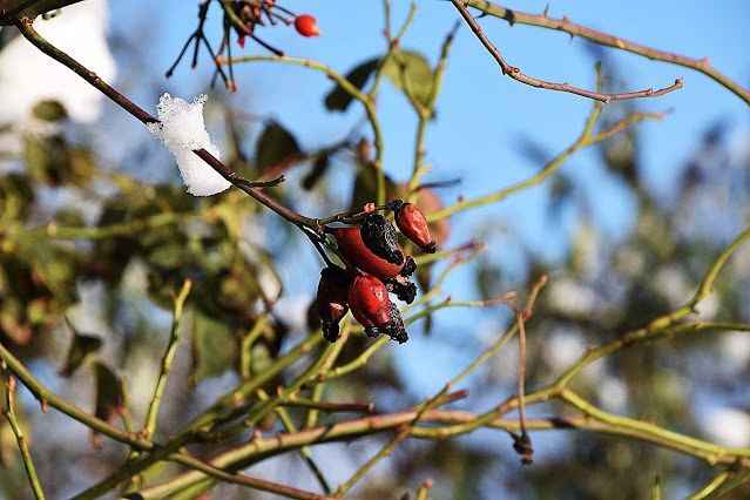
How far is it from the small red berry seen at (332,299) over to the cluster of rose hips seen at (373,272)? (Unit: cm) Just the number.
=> 1.5
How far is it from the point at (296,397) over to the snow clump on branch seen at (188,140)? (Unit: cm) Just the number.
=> 14.7
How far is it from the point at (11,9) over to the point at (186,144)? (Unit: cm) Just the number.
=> 5.3
